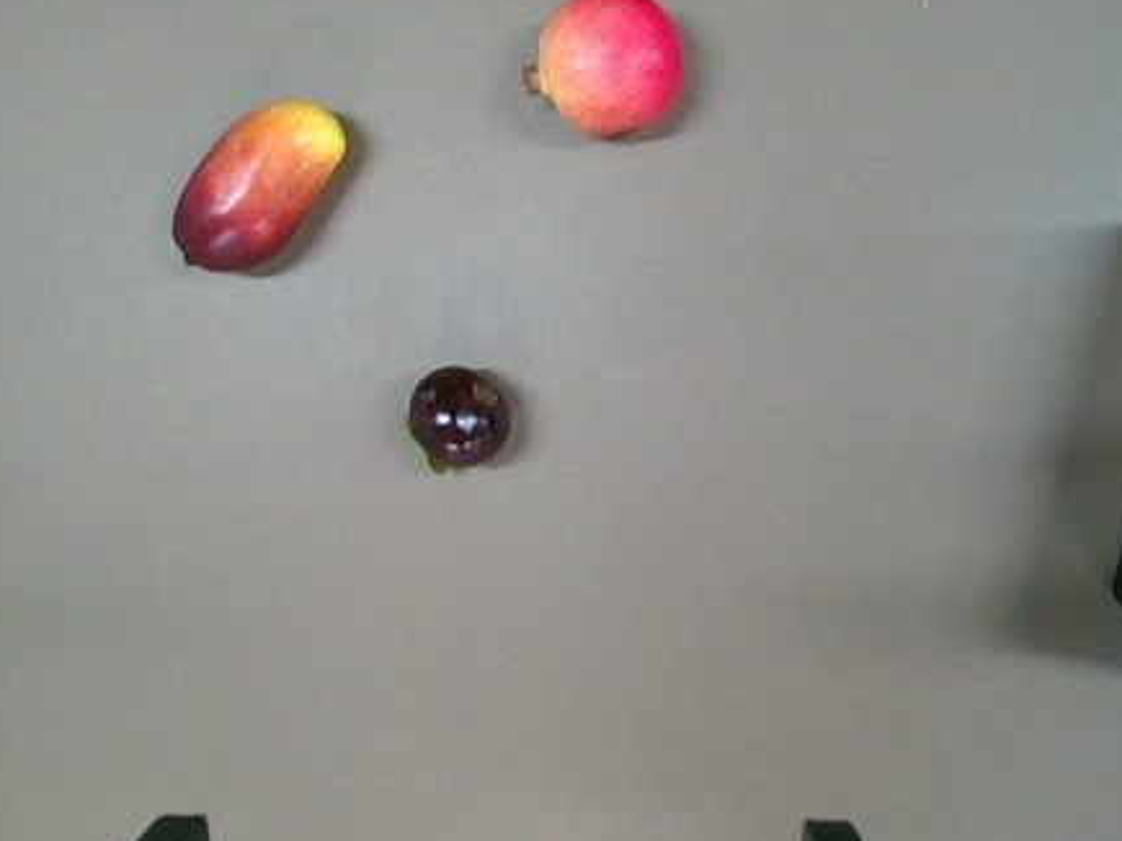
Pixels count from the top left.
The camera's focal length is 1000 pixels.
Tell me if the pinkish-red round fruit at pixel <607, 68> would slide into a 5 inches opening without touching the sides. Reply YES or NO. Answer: YES
